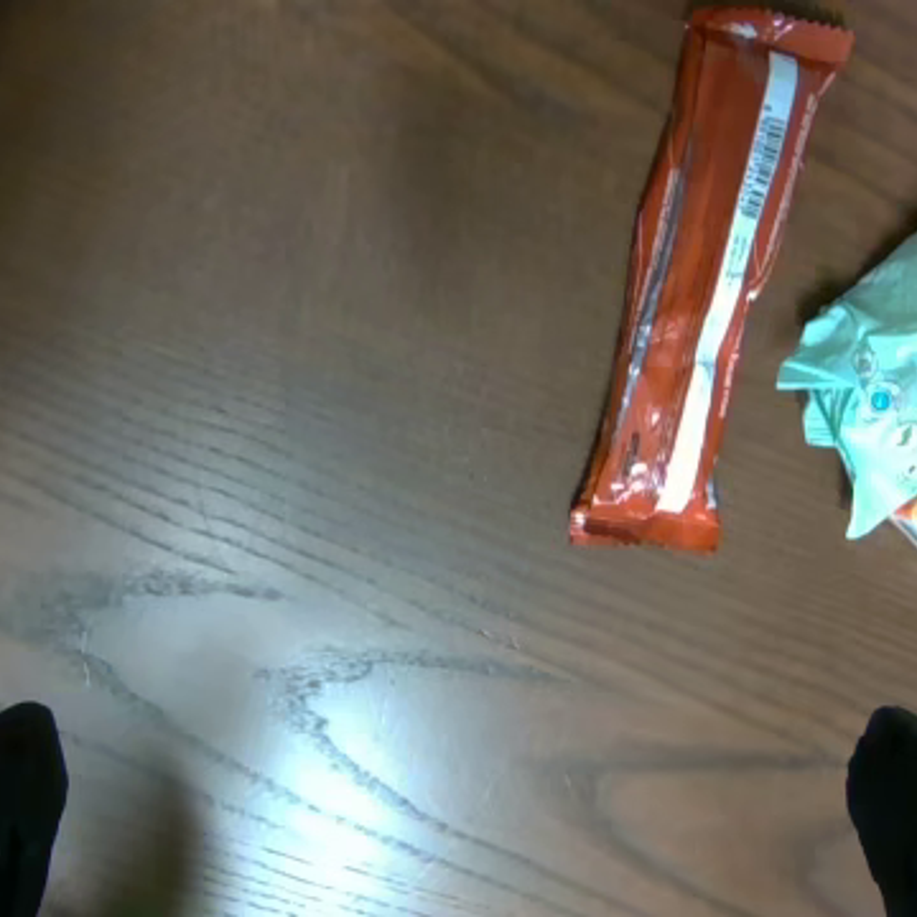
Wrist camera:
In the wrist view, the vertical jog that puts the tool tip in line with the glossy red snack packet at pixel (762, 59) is seventy-two millimetres up.
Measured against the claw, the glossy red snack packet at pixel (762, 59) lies right.
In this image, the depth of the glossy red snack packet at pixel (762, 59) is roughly two hundred fifty-three millimetres.
